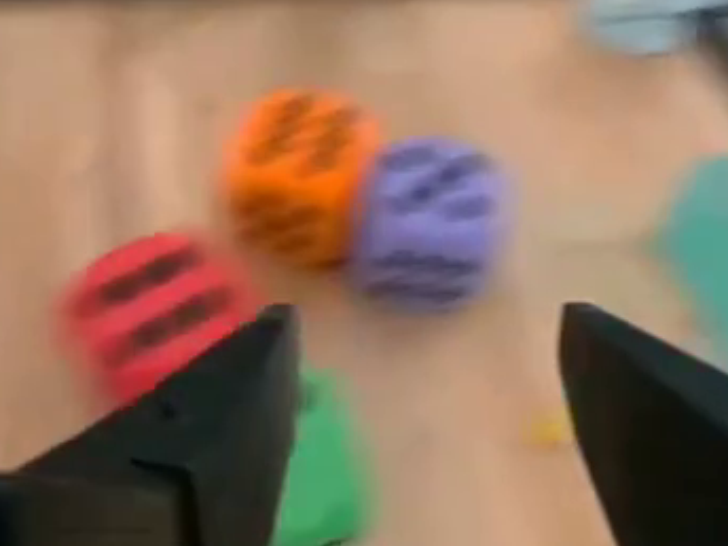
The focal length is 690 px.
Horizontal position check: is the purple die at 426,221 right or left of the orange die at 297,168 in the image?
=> right
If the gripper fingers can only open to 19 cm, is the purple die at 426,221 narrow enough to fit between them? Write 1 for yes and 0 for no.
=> 1
